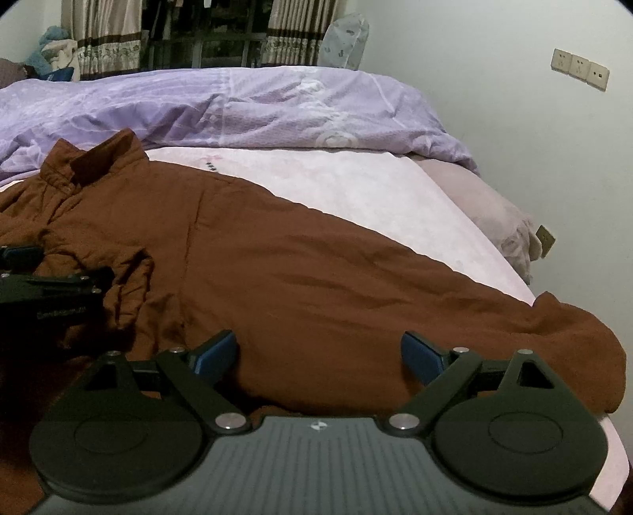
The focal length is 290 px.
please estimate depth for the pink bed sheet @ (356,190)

around 37.9 cm

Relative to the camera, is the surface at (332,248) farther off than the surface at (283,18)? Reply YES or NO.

NO

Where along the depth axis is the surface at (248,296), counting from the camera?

around 17.3 cm

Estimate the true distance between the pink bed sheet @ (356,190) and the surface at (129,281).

around 29.4 cm

